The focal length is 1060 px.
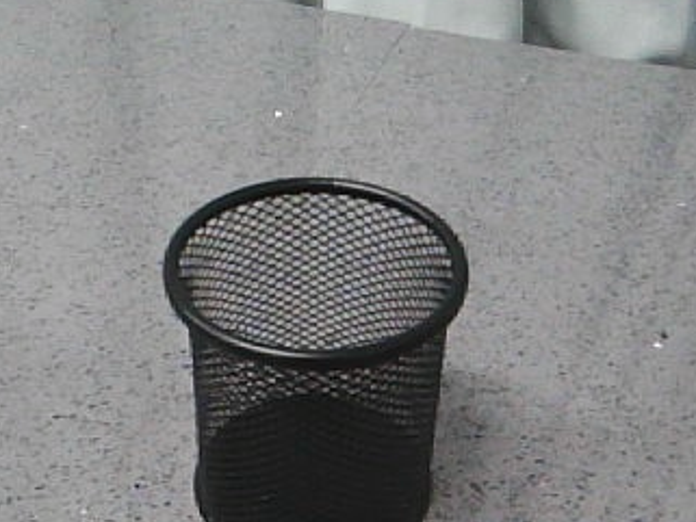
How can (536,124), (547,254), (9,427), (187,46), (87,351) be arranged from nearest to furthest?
(9,427) → (87,351) → (547,254) → (536,124) → (187,46)

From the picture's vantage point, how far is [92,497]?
0.358 m

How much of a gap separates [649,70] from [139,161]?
30.0cm

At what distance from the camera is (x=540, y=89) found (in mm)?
604

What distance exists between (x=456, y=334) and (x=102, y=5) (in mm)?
367

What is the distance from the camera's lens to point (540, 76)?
0.619 metres

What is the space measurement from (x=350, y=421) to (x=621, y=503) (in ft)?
0.395

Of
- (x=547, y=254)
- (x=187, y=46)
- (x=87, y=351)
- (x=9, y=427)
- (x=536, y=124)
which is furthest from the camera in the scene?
(x=187, y=46)

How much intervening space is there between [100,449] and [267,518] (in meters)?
0.081

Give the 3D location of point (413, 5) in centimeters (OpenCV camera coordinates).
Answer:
(4.0, -15.5, 66.0)

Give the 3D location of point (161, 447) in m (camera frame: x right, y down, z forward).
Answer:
(-0.067, 0.067, 0.377)

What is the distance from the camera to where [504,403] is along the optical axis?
15.79 inches

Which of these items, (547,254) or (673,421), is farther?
(547,254)

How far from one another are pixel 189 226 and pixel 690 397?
0.683ft

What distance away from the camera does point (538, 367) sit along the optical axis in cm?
41.9

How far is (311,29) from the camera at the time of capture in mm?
659

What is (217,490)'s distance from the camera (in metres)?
0.334

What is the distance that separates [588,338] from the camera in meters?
0.433

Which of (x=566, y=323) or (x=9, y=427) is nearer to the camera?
(x=9, y=427)

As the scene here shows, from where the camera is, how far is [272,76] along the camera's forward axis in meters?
0.609

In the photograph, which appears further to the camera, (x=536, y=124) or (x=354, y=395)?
(x=536, y=124)

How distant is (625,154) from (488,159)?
2.78 inches

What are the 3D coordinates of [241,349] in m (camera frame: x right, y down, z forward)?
(-0.028, 0.024, 0.282)
